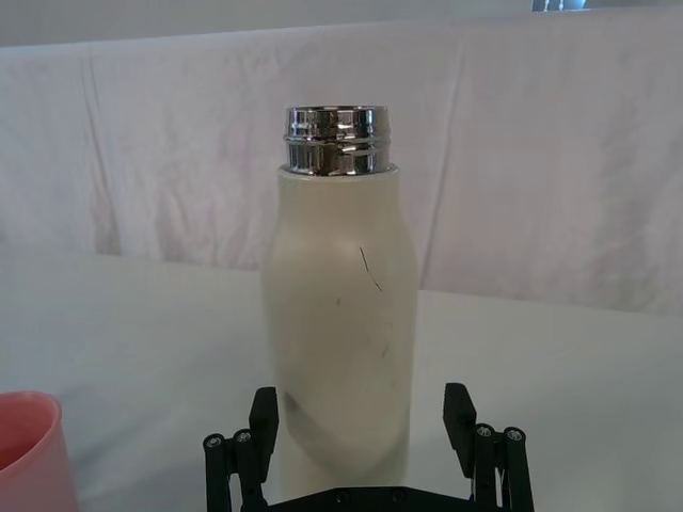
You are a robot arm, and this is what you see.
6 centimeters — is the thermos at (339, 321) closer than that to the camera?
a: Yes b: No
-> b: No
Not the pixel distance, the real one: how far is the thermos at (339, 321) from the spot at (46, 33)?
a: 208.6 centimeters b: 102.1 centimeters c: 426.1 centimeters
-> b: 102.1 centimeters
Is the distance from the camera to the spot at (497, 402) greater than the distance to the spot at (527, 233)?
a: Yes b: No
-> b: No
Estimate the distance from the camera to the spot at (224, 369).
a: 17.3 centimeters b: 38.0 centimeters c: 7.9 centimeters d: 3.6 centimeters
-> b: 38.0 centimeters
